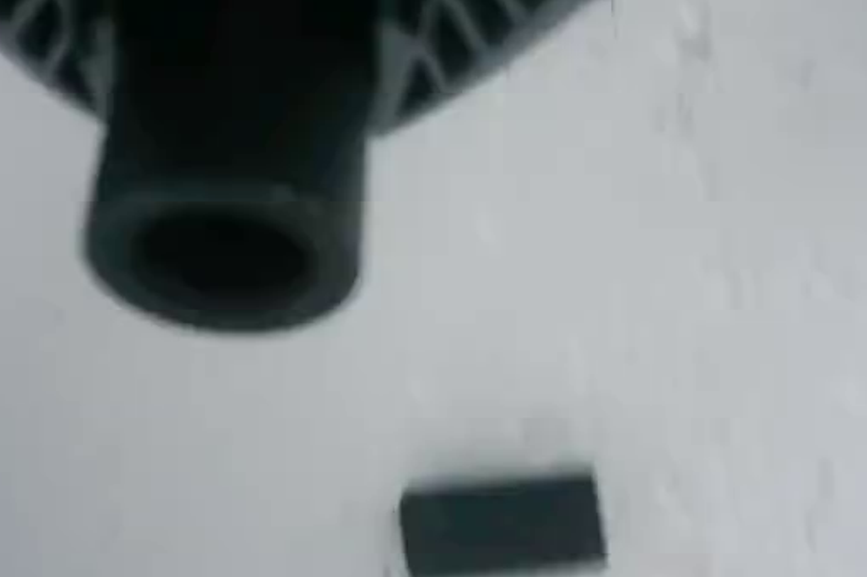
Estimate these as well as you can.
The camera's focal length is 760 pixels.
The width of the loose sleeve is 31 mm.
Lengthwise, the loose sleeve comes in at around 68 mm.
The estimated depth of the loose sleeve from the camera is 258 mm.
